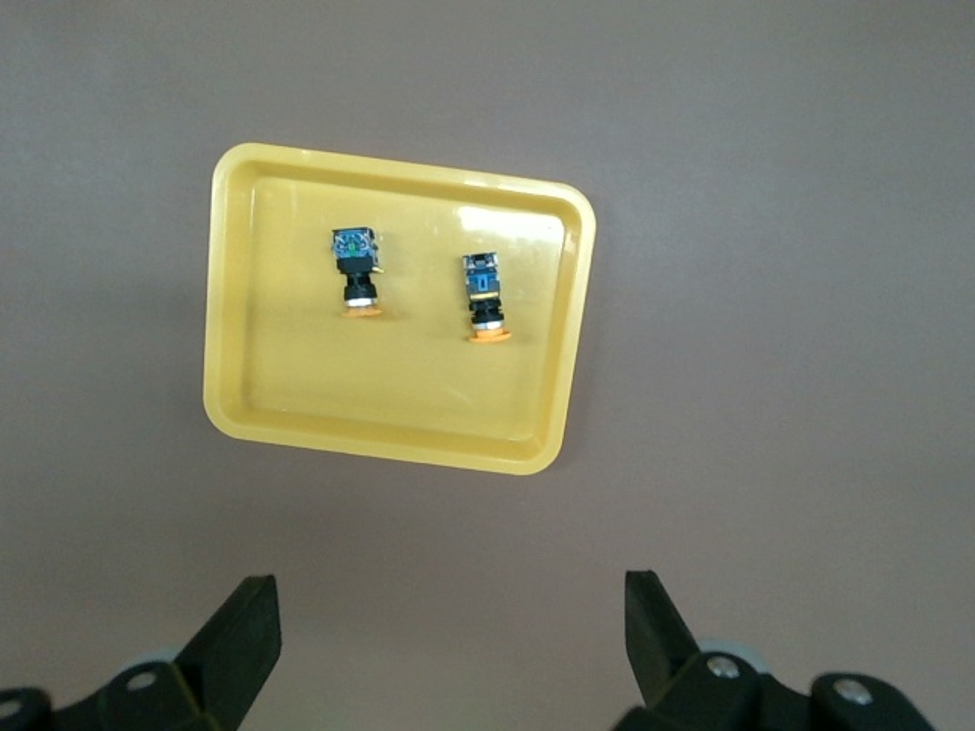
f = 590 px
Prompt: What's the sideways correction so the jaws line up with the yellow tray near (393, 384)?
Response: Should be 7.8 centimetres to the left.

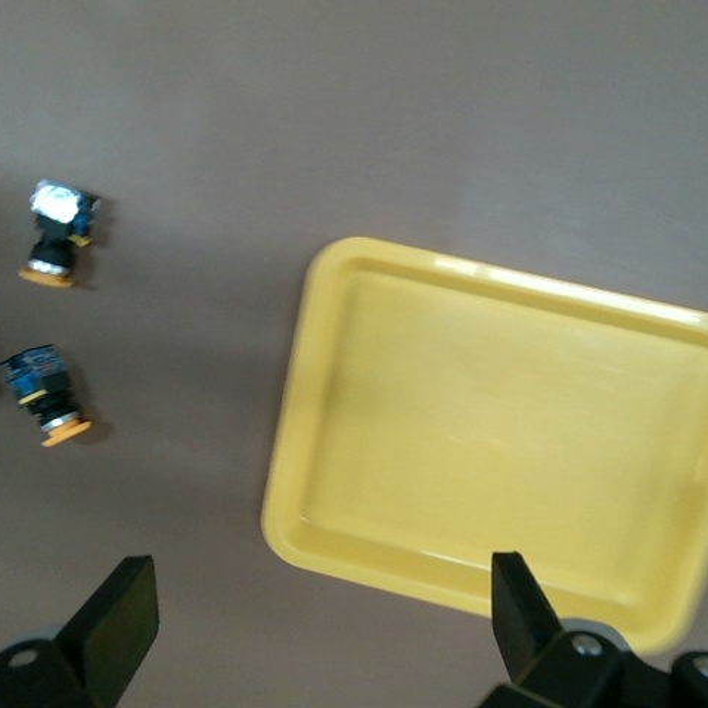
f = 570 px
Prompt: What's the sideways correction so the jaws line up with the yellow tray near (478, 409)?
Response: Should be 10.5 centimetres to the right.

